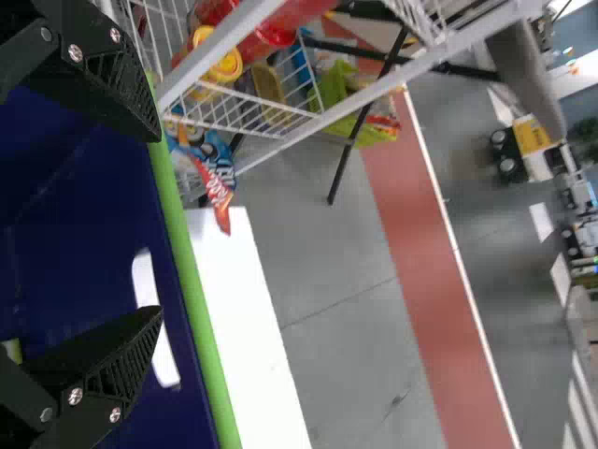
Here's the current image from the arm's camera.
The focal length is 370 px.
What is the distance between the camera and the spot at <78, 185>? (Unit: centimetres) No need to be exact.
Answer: 34 cm.
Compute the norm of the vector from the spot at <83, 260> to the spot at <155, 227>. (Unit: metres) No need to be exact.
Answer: Straight line: 0.12 m.
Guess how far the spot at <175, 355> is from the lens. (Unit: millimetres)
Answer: It's 267 mm away.
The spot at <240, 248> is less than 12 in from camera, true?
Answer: no
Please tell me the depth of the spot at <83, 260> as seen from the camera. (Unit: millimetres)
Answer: 345 mm.
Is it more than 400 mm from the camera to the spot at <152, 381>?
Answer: no
